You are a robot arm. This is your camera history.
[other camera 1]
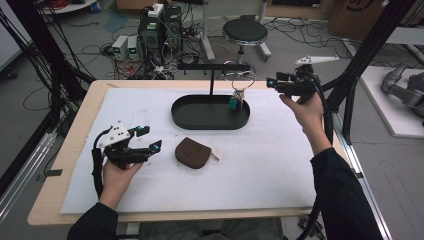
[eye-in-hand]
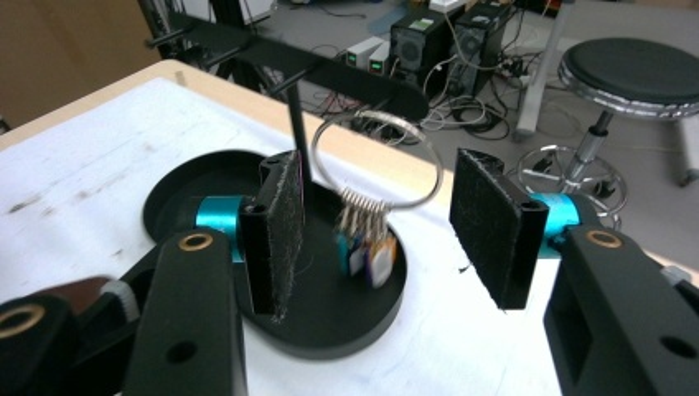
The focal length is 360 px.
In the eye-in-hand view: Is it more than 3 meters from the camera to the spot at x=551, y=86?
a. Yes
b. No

b

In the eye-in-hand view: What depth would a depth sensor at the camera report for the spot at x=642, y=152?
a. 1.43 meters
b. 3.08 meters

a

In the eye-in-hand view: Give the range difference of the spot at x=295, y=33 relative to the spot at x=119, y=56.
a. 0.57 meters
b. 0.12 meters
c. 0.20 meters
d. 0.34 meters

a

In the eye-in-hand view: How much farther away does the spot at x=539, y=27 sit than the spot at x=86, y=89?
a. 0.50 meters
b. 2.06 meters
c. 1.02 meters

a

